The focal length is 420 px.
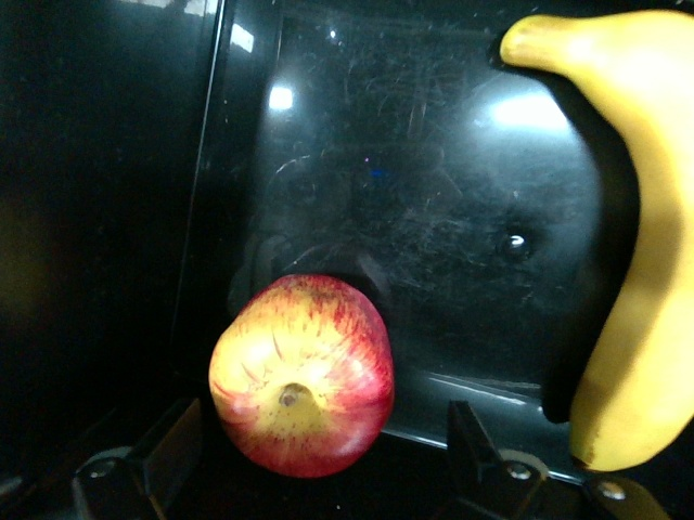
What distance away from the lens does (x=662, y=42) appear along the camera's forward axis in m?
0.139

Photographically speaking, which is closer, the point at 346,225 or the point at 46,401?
the point at 46,401

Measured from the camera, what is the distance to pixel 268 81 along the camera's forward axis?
181mm

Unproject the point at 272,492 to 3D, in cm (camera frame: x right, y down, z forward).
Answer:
(-3.2, 9.4, 17.1)

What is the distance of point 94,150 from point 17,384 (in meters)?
0.074

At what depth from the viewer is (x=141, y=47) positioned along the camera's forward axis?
13.9 centimetres

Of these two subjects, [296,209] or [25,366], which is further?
[296,209]

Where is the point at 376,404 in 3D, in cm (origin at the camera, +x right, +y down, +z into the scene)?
(0.9, 4.8, 14.5)

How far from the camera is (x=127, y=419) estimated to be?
0.177 metres

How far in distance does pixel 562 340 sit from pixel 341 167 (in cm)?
13.0

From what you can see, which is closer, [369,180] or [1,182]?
[1,182]

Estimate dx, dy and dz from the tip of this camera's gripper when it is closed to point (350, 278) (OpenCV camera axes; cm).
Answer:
(1.0, -5.6, 3.4)

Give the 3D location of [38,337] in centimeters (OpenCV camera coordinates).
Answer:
(-9.5, 2.2, 12.7)

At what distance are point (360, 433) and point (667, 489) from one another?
0.554 feet

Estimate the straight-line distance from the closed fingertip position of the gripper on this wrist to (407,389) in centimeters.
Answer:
5.8

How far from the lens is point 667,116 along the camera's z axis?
141mm

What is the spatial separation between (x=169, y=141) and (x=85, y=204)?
1.88 inches

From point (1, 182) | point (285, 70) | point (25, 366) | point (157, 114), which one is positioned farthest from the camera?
point (285, 70)

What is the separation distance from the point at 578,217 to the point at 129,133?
0.181m

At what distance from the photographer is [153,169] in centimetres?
16.2

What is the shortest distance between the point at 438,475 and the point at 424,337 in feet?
0.214

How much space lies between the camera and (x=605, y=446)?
0.559ft

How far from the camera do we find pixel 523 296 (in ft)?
0.629

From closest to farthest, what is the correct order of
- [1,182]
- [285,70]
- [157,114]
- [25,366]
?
[1,182] → [25,366] → [157,114] → [285,70]

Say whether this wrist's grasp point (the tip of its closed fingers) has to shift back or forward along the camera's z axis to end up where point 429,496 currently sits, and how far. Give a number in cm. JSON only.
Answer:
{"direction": "forward", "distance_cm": 2.2}

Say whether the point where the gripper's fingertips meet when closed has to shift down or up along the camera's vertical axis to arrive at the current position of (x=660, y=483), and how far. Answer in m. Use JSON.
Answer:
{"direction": "down", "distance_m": 0.044}

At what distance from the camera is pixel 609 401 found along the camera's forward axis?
6.58 inches
